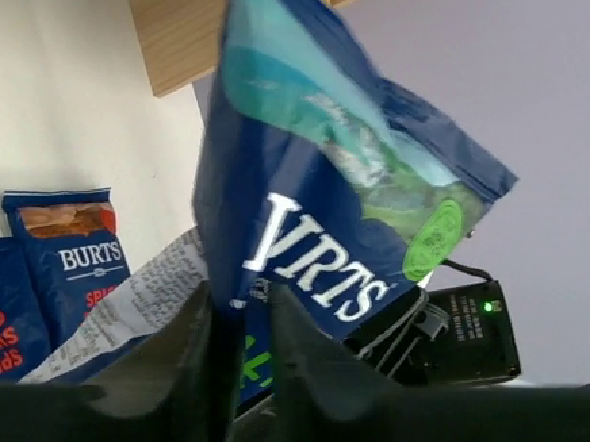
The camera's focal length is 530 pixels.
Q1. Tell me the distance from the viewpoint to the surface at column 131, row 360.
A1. I'd say 0.089 metres.

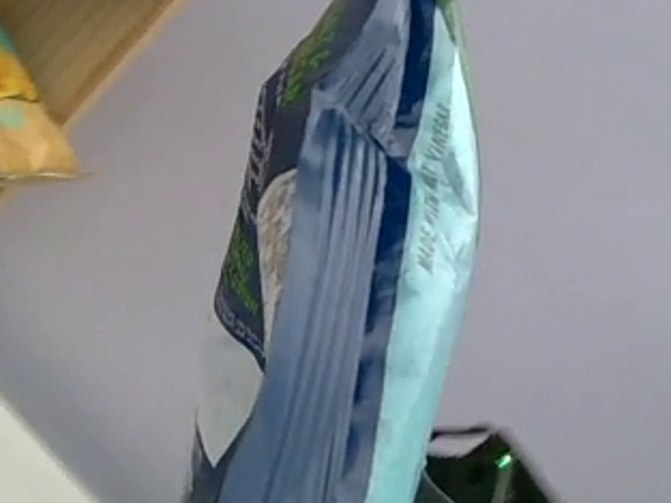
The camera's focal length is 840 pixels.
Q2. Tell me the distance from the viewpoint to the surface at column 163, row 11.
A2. I'd say 0.668 metres.

